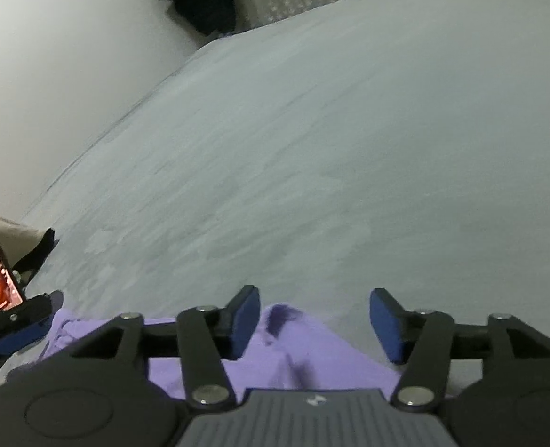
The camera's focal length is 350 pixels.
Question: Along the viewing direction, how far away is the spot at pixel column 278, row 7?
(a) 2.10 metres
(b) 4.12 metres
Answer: a

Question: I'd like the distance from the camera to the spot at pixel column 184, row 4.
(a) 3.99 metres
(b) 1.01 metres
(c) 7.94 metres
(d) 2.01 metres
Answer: d

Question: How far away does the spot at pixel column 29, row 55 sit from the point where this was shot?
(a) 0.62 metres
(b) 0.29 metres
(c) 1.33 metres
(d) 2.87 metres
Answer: c

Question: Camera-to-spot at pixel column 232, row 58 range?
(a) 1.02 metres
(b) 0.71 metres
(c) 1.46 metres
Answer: a

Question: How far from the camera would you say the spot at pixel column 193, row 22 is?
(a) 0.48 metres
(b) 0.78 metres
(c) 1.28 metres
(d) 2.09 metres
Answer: d

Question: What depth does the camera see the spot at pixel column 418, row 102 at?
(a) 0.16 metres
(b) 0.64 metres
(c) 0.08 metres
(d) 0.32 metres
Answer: d

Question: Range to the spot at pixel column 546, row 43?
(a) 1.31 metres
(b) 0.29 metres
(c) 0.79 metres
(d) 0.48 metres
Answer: b

